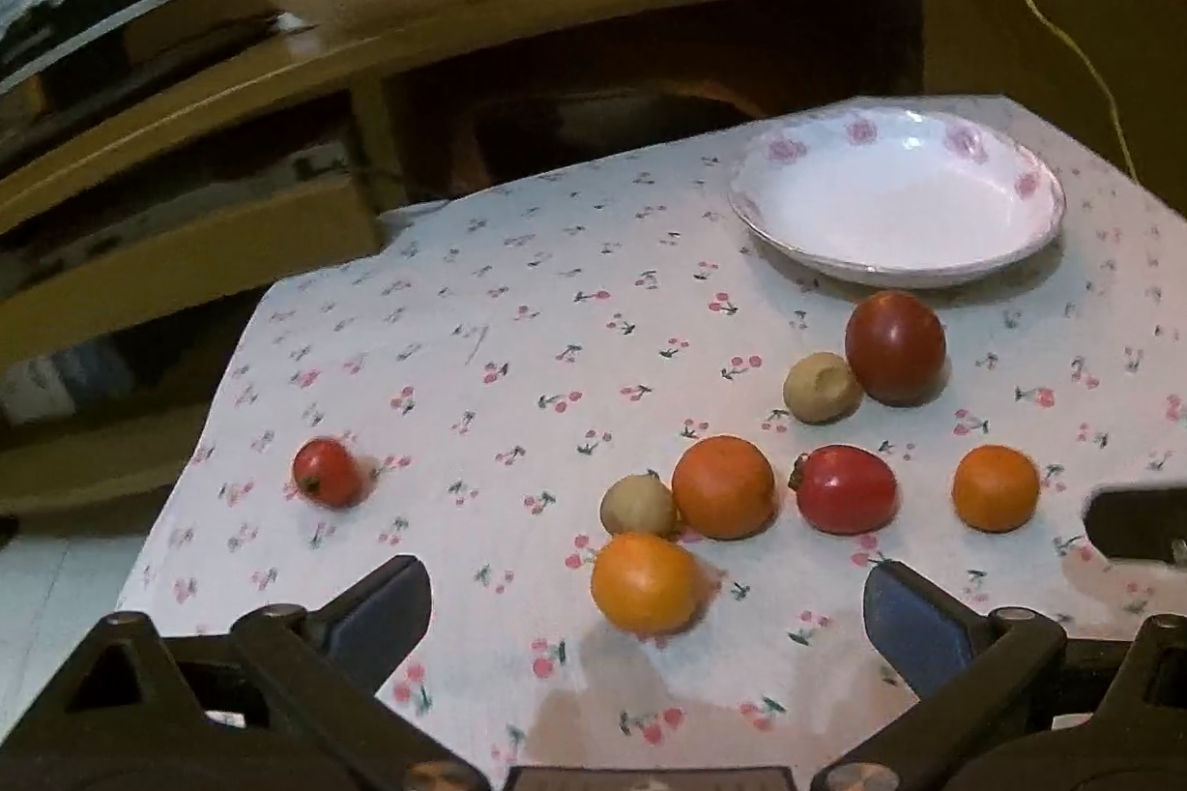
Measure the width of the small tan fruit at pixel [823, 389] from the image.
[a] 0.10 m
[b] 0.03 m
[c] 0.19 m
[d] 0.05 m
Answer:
b
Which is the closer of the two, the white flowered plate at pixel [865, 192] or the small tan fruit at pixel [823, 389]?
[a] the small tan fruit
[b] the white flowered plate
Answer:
a
